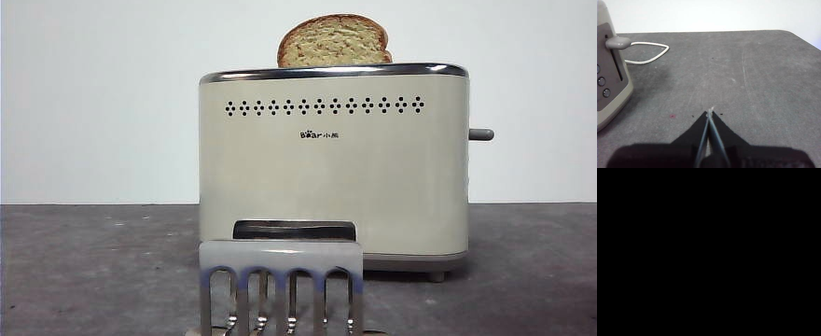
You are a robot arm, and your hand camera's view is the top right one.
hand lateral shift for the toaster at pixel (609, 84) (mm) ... left 156
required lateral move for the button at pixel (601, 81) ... left
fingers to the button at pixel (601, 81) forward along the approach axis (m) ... 0.098
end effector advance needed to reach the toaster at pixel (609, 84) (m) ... 0.111
